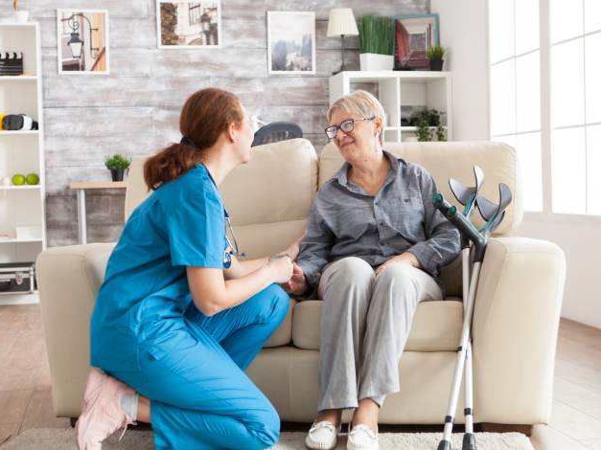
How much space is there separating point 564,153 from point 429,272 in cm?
196

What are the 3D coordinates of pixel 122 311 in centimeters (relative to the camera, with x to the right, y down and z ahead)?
(-44, 22, 154)

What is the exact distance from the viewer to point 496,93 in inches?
167

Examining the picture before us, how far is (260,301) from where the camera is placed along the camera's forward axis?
5.86 feet

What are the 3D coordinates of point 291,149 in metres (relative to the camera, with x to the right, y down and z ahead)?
(-0.03, -0.30, 2.46)

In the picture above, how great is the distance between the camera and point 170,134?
4779 millimetres

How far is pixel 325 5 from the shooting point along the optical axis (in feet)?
16.2

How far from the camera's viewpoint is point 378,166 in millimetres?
2205

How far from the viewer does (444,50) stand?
16.1 ft

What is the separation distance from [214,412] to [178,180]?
0.59 metres

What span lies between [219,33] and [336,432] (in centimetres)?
375

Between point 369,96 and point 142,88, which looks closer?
point 369,96

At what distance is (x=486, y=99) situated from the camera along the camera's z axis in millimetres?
4304

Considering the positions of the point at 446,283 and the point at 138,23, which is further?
the point at 138,23

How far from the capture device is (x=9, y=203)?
181 inches

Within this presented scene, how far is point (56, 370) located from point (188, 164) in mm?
823

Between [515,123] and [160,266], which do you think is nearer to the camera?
[160,266]

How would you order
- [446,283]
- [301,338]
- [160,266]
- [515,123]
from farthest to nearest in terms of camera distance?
1. [515,123]
2. [446,283]
3. [301,338]
4. [160,266]

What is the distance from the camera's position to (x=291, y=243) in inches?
95.2

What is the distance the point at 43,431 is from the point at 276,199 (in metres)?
1.14

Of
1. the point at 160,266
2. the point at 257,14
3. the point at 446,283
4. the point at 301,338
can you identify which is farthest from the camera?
the point at 257,14

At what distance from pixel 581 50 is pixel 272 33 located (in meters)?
2.33

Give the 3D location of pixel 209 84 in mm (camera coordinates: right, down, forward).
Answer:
(-706, -1088, 4834)
